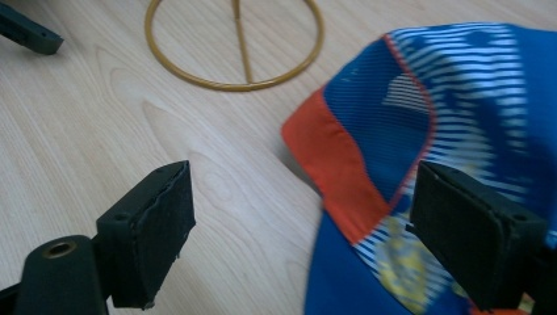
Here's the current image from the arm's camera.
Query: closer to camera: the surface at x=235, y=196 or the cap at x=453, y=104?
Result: The cap at x=453, y=104.
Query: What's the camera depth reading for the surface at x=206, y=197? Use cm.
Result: 18.5 cm.
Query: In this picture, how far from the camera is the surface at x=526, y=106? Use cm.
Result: 10.5 cm.
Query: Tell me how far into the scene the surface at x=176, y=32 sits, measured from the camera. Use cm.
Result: 24.8 cm.
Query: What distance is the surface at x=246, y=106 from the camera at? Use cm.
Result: 22.0 cm.
